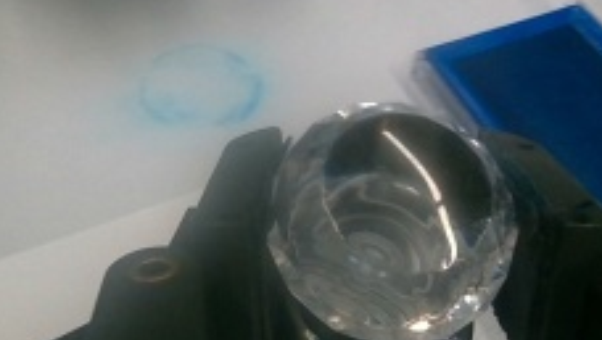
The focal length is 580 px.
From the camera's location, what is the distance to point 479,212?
0.08m

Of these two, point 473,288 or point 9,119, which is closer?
point 473,288

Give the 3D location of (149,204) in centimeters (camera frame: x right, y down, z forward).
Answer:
(-5.3, 1.2, 20.3)

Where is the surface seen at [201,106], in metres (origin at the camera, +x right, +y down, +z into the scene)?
(-0.039, -0.025, 0.229)

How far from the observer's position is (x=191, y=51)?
0.25 m

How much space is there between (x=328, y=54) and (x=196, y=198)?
0.09m

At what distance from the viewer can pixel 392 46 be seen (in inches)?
9.98

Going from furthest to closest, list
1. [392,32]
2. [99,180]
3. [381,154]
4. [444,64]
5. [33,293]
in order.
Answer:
[392,32] > [444,64] > [99,180] > [33,293] > [381,154]

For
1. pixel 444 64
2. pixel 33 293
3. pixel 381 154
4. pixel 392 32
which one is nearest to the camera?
pixel 381 154

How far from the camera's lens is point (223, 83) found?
23.7 cm

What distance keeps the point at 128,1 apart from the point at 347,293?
0.724 feet

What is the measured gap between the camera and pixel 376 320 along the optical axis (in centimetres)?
7.9

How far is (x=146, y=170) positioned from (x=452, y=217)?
0.489 feet

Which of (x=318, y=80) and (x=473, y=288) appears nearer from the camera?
(x=473, y=288)

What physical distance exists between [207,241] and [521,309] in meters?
0.05

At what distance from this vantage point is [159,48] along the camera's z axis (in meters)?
0.25

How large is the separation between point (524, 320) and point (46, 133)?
190 millimetres

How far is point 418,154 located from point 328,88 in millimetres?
152

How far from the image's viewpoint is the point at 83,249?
19.2 cm

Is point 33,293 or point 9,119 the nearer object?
point 33,293

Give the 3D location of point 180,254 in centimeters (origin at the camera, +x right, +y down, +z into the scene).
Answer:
(-1.5, 1.1, 7.5)

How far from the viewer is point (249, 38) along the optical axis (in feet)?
0.83

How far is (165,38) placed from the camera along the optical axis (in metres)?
0.25
